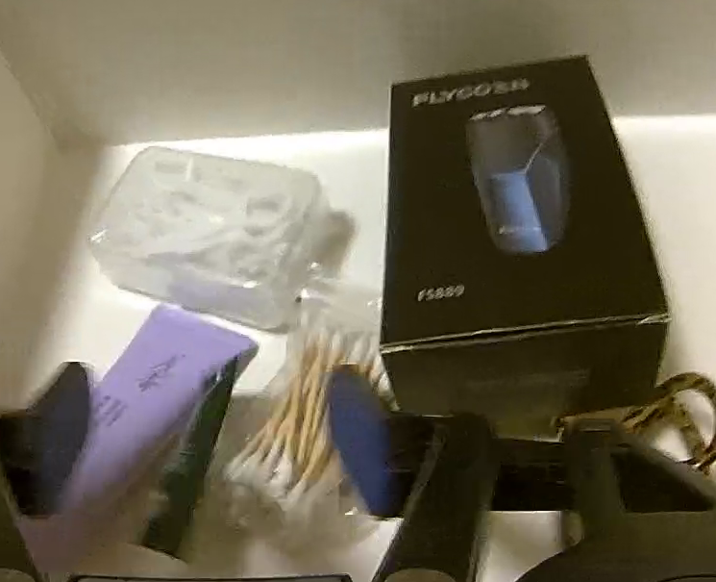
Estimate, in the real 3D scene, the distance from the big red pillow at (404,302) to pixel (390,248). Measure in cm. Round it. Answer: I can't find the big red pillow in this picture.
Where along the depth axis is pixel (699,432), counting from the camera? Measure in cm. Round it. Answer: ~22 cm
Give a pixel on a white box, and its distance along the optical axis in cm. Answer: (404,4), 26 cm
